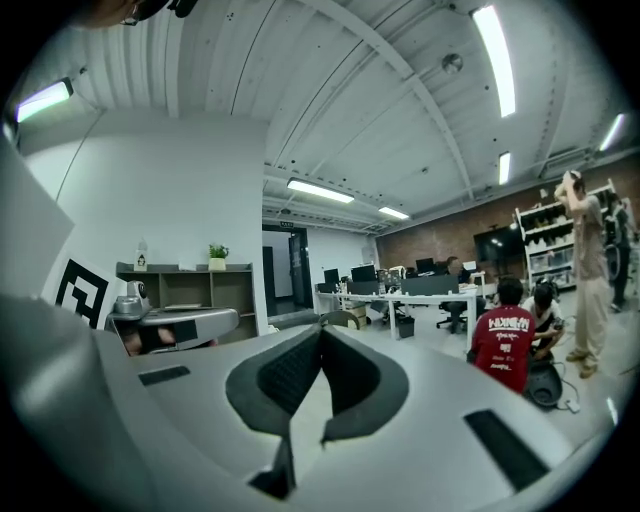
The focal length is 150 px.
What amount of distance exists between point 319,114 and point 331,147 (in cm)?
54.5

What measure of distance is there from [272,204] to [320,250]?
2.003 metres

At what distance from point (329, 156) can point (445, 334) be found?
316.3 cm

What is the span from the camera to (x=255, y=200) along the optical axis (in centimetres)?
110.9

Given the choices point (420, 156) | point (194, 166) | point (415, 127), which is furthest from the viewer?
point (420, 156)

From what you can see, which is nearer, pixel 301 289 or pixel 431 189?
pixel 431 189

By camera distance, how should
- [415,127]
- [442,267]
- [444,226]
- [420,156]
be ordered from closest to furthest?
[415,127], [420,156], [442,267], [444,226]

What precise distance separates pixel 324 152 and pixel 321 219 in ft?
7.992

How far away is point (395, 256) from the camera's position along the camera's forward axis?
15.748ft

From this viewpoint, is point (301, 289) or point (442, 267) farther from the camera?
point (301, 289)

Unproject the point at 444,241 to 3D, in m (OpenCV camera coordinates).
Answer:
(3.510, -0.363, 3.636)

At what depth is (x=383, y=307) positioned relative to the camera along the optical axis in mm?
2735

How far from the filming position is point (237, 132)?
3.570ft

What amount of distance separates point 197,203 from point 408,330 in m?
3.036

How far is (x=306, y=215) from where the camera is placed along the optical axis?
3.970 meters

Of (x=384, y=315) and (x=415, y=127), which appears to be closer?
(x=415, y=127)

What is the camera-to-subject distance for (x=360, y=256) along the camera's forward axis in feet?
16.770

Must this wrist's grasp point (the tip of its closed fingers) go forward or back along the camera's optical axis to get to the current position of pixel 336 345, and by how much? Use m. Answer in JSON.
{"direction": "back", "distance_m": 0.019}

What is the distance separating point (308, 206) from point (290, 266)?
79.60 inches

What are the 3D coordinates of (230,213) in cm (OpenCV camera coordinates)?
(-66.5, -29.6, 98.4)

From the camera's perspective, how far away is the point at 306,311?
379.2 cm

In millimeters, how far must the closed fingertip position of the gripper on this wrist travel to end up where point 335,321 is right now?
2062

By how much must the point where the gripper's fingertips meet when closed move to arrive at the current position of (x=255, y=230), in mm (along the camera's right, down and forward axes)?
(-490, -230, 963)

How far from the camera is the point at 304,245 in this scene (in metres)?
4.205

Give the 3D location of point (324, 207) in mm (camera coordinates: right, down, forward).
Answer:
(57, -1059, 3342)

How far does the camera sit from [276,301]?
13.603 ft

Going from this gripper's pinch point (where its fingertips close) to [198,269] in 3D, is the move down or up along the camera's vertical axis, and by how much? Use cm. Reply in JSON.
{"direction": "down", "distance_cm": 4.1}
